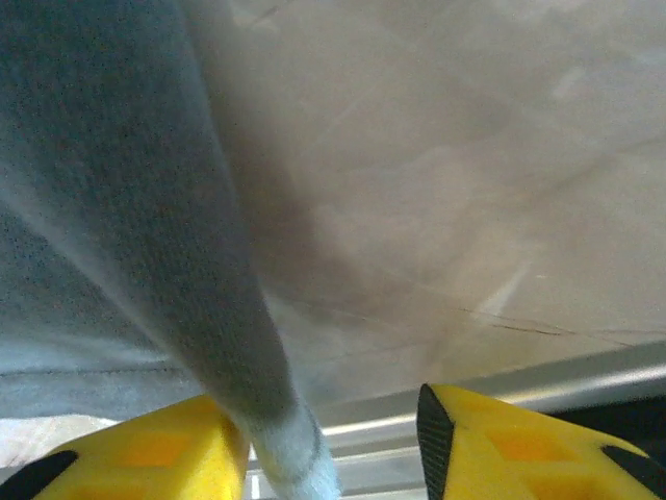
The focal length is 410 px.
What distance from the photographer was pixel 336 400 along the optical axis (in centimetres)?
10.2

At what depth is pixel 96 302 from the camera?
8.1cm

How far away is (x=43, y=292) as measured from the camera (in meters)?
0.079

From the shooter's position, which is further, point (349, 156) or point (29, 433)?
point (29, 433)

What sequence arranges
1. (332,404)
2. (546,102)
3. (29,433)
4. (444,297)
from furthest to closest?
(29,433), (332,404), (444,297), (546,102)

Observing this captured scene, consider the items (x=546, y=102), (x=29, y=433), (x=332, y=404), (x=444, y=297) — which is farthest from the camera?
(x=29, y=433)

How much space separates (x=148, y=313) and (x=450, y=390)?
0.198ft

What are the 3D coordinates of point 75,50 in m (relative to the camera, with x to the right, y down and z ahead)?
(-0.031, -0.024, 0.049)

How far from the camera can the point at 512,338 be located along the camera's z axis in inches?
3.20

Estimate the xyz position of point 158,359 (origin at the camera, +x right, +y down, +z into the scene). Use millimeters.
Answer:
(-40, 26, 96)

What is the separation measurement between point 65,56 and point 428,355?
8.0cm

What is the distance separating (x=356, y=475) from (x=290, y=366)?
2.39 inches

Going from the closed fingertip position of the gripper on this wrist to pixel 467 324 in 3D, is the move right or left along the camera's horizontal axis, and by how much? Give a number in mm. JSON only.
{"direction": "right", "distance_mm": 26}

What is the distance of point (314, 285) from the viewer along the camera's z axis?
7.7cm

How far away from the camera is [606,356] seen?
0.085 metres

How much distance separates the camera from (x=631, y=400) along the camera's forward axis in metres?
0.097

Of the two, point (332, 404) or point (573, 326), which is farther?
point (332, 404)

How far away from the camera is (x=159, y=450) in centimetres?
6.6

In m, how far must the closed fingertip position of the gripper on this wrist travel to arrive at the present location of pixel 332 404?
0.011

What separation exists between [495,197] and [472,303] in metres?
0.023

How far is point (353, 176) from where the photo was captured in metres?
0.061

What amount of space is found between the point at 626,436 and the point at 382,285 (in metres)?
0.071

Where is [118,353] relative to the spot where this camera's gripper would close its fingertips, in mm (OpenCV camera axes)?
(-50, -11, 1)

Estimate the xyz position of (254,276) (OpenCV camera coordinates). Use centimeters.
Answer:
(-1.3, 0.5, 7.5)

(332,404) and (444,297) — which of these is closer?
(444,297)

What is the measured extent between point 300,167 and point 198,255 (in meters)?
0.021

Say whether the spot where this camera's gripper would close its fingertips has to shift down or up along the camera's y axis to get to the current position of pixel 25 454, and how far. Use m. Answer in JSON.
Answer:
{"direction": "down", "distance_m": 0.036}
